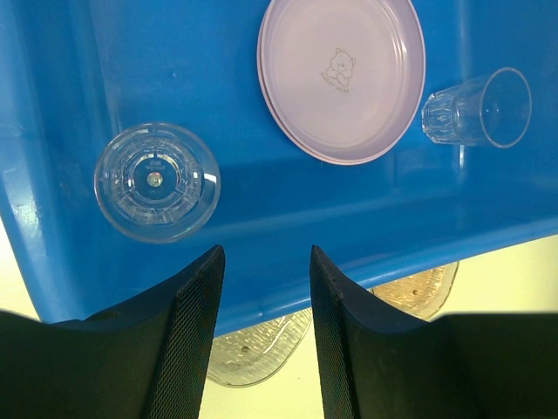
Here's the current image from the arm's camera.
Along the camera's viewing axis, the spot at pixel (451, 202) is 17.0 inches out.
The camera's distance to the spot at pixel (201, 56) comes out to 12.5 inches.
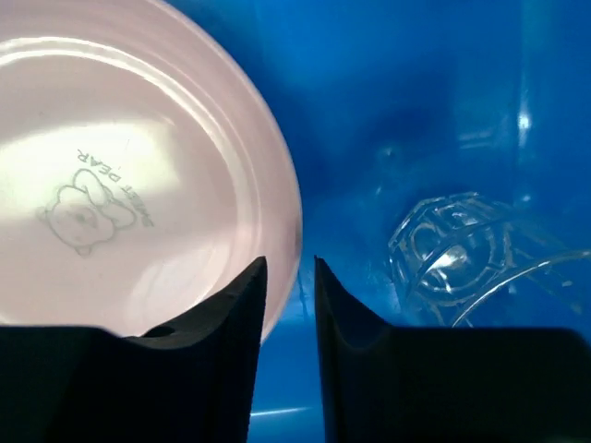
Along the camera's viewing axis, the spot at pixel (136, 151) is 6.2 inches out.
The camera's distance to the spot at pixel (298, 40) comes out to 6.1 inches.
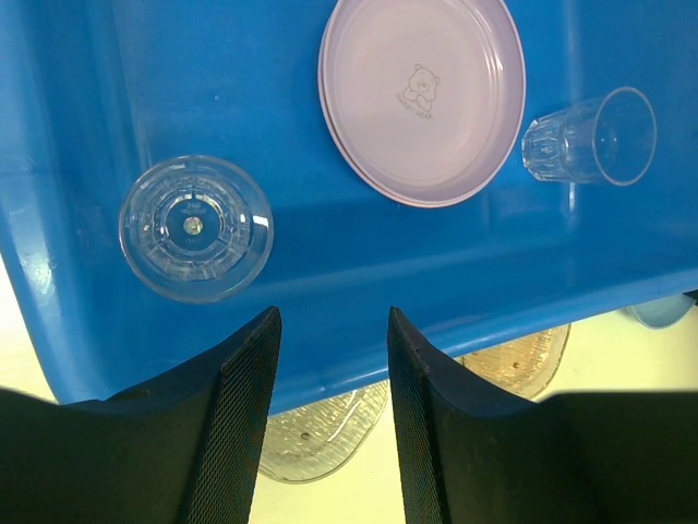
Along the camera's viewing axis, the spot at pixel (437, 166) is 14.6 inches out.
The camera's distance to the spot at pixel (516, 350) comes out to 18.6 inches.
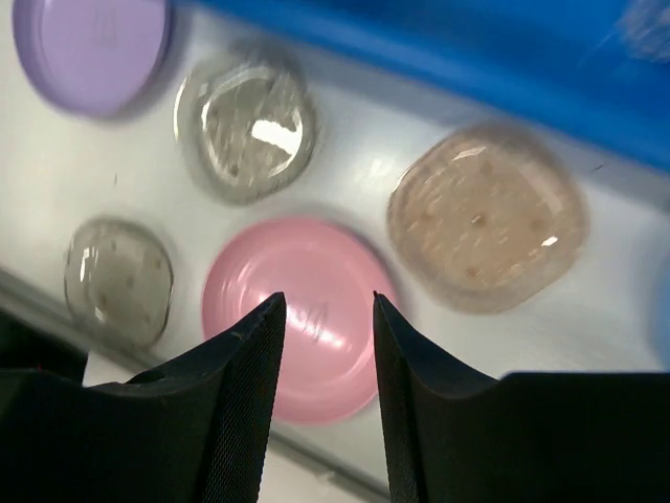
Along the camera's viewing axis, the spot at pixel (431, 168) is 13.8 inches out.
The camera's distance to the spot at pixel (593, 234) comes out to 12.6 inches.
